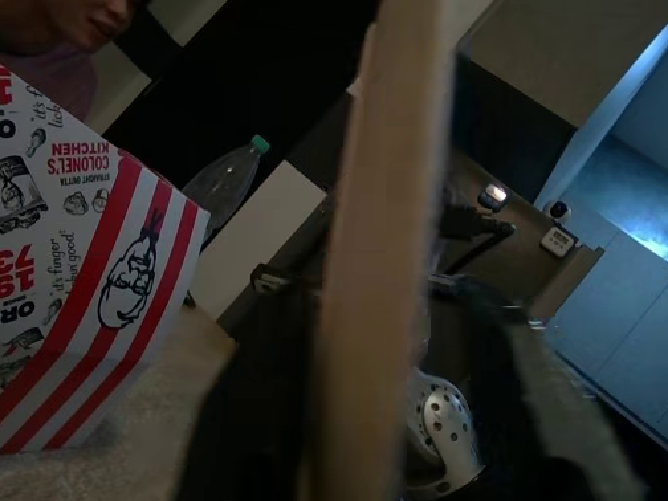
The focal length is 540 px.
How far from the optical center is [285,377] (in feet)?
0.243

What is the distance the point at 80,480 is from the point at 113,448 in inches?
2.22

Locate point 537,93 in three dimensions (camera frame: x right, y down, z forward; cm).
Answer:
(47.5, -36.8, 121.6)

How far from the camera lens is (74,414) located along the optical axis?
32.4 cm

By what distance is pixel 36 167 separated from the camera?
23.9 centimetres

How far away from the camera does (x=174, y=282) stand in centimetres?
35.0

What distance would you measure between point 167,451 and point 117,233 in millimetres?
231

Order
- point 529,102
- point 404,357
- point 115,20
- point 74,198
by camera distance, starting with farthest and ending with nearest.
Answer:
point 529,102 > point 115,20 > point 74,198 > point 404,357

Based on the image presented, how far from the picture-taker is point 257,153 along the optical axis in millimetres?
849

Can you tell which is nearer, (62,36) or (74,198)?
(74,198)

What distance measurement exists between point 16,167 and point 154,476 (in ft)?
0.854

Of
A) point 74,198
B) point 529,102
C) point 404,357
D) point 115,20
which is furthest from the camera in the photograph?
point 529,102

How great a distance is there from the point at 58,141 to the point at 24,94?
2.6 cm

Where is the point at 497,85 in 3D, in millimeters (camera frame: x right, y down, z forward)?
(399, -403, 1272)

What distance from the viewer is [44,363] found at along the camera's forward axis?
0.275 meters

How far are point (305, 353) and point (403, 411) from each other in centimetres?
2.3

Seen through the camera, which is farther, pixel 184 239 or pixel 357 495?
pixel 184 239

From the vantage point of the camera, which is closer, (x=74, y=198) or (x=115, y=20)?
(x=74, y=198)

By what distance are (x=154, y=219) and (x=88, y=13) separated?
0.667 meters

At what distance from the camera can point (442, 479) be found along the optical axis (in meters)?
0.327

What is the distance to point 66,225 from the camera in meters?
0.261

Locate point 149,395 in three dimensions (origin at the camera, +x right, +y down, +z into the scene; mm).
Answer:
(-172, 134, 504)

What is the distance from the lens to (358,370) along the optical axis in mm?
71
